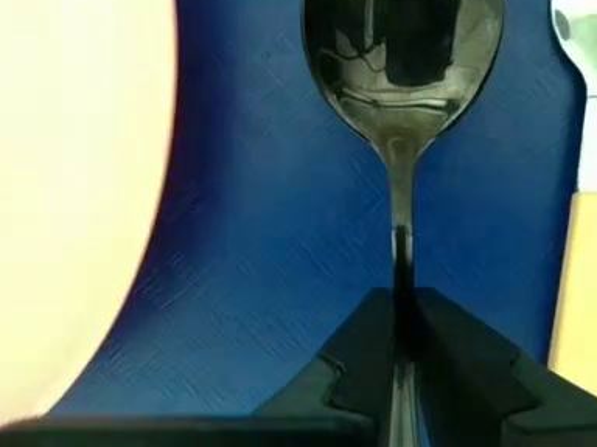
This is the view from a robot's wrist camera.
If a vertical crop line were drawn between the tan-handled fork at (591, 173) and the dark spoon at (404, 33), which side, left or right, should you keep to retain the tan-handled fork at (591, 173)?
right
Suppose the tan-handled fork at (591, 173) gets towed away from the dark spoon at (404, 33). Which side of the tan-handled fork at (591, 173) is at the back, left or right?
left
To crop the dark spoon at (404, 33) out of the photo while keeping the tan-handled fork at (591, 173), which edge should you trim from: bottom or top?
top
